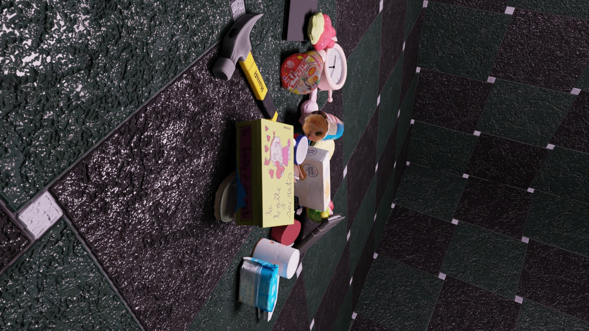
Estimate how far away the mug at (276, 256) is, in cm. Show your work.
Endpoints: (254, 249), (298, 266)
True size ≈ 12.7 cm
Size in pixels = √((298 - 254)² + (266 - 249)²) = 47 px
Focal length ≈ 420 px
Distance from the camera = focal length × true size / size in pixels = 420 × 12.7 / 47 = 113.5 cm
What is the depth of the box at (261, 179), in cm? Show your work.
Endpoints: (263, 118), (264, 228)
True size ≈ 23.3 cm
Size in pixels = √((264 - 263)² + (228 - 118)²) = 110 px
Distance from the camera = focal length × true size / size in pixels = 420 × 23.3 / 110 = 89.0 cm
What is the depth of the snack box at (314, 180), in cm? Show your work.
Endpoints: (312, 146), (312, 208)
True size ≈ 18.6 cm
Size in pixels = 208 - 146 = 62 px
Distance from the camera = focal length × true size / size in pixels = 420 × 18.6 / 62 = 126.0 cm
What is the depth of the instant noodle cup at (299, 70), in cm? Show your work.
Endpoints: (301, 53), (301, 94)
True size ≈ 10.4 cm
Size in pixels = 94 - 53 = 41 px
Distance from the camera = focal length × true size / size in pixels = 420 × 10.4 / 41 = 106.5 cm
